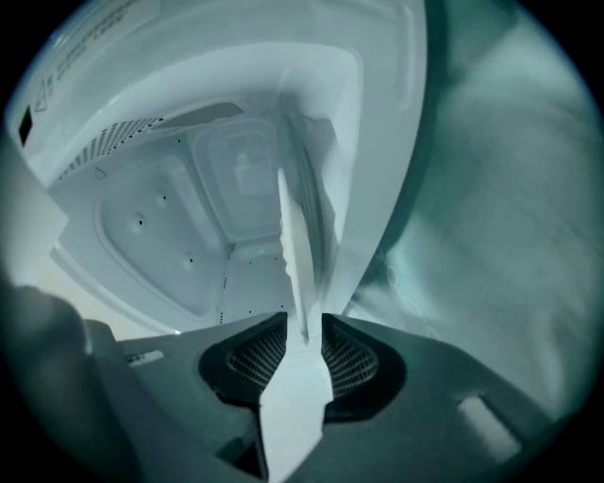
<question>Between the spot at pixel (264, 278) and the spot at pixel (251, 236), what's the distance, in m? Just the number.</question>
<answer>0.133</answer>
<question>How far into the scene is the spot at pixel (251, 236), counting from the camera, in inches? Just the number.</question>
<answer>14.7</answer>
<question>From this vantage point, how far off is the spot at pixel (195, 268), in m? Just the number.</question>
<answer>0.230</answer>
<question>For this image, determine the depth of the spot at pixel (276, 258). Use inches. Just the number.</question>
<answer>13.6</answer>
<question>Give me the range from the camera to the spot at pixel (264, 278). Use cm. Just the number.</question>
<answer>30.2</answer>
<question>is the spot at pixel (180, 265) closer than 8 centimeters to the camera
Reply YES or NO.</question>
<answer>NO</answer>
